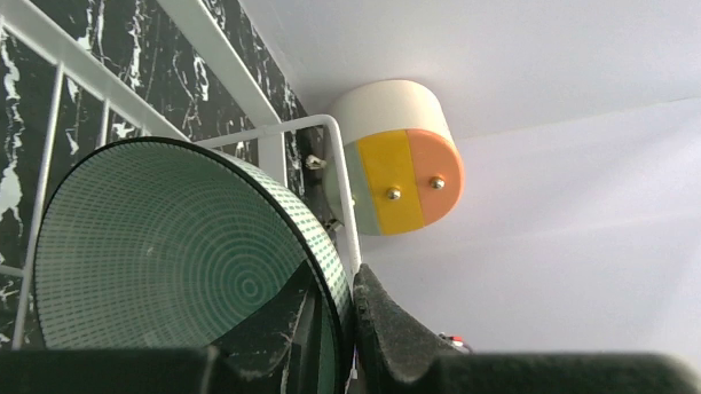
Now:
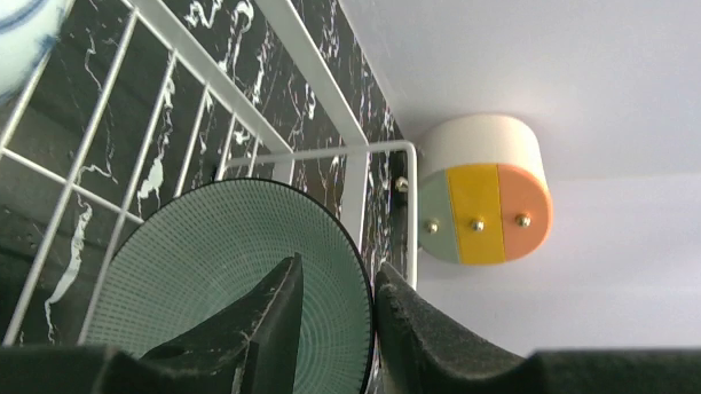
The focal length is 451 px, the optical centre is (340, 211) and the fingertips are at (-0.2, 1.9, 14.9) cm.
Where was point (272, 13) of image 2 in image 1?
out of view
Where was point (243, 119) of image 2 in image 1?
[120, 108]
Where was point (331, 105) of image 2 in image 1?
[232, 81]
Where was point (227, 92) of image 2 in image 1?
[92, 74]
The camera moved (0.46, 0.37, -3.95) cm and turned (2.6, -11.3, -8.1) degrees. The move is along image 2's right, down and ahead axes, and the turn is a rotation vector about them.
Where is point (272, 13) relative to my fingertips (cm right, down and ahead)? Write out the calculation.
In image 1: out of view, so can't triangulate
Depth by eye ≈ 19.1 cm
Right of the camera = (x − centre x) × depth ÷ focal length = (272 − 340) × 19.1 ÷ 451 = -2.9 cm
Down from the camera = (y − centre y) × depth ÷ focal length = (13 − 211) × 19.1 ÷ 451 = -8.4 cm
Offset = (right, down, depth) − fingertips = (-2.9, -8.4, 19.1) − (-0.2, 1.9, 14.9) = (-2.7, -10.3, 4.2) cm
Between the fingers? no
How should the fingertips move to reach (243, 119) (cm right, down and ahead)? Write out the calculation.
In image 1: (120, 108)
Lens distortion: small
Without the rotation = (120, 108) rotated by (-2.6, 11.3, 8.1) degrees = (237, 114)
Shift in x = 237 − 243 = -6 px, too small to triangulate
Depth by eye ≈ 26.6 cm
Right of the camera = (x − centre x) × depth ÷ focal length = (243 − 340) × 26.6 ÷ 451 = -5.7 cm
Down from the camera = (y − centre y) × depth ÷ focal length = (119 − 211) × 26.6 ÷ 451 = -5.4 cm
Offset = (right, down, depth) − fingertips = (-5.7, -5.4, 26.6) − (-0.2, 1.9, 14.9) = (-5.5, -7.3, 11.7) cm
Between the fingers? no
